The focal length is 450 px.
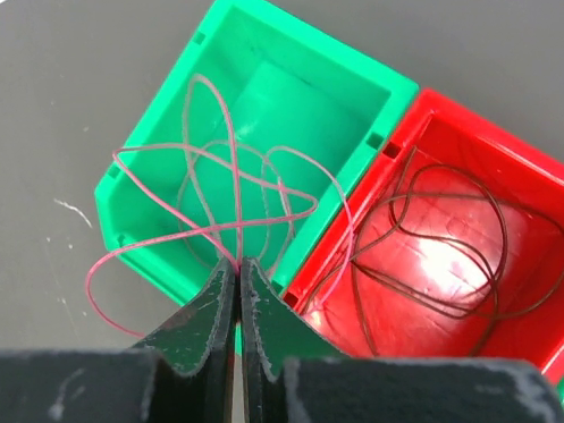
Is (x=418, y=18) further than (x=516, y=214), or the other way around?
(x=418, y=18)

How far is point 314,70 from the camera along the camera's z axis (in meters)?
0.27

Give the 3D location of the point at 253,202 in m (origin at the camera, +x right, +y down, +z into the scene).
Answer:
(-0.020, -0.006, 0.308)

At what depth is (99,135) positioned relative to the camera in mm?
337

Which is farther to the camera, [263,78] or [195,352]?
[263,78]

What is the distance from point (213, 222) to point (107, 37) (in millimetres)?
175

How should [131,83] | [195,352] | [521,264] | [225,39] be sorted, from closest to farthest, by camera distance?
[195,352], [225,39], [521,264], [131,83]

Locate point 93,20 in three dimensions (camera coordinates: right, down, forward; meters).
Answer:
(-0.152, -0.154, 0.345)

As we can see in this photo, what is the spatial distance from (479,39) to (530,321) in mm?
177

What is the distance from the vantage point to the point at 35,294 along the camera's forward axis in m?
0.34

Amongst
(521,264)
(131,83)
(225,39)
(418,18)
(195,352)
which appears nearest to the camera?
(195,352)

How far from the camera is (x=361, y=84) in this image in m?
0.24

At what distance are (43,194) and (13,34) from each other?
14.3cm

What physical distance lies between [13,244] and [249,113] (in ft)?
0.72

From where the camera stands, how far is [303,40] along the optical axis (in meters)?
0.23

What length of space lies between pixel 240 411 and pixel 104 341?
0.27 meters

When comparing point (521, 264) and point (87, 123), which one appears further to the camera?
point (87, 123)

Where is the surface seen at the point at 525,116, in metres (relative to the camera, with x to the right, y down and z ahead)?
(0.152, -0.059, 0.285)

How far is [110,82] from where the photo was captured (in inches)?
13.34

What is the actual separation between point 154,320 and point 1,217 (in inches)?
6.30

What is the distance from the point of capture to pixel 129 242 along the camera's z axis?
280 mm

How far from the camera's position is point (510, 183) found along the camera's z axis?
0.24 m

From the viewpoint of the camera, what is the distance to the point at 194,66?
24.5 centimetres
